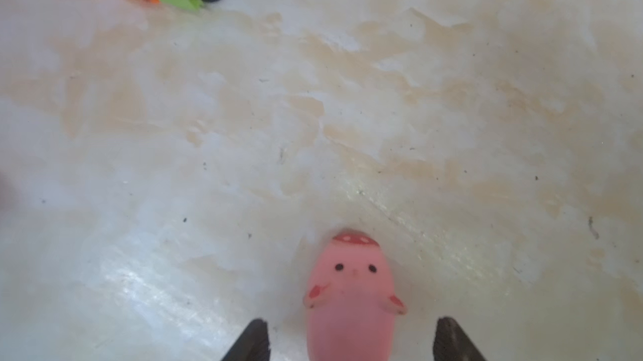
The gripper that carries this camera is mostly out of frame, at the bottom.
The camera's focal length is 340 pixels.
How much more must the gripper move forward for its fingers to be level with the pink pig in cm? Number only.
1.3
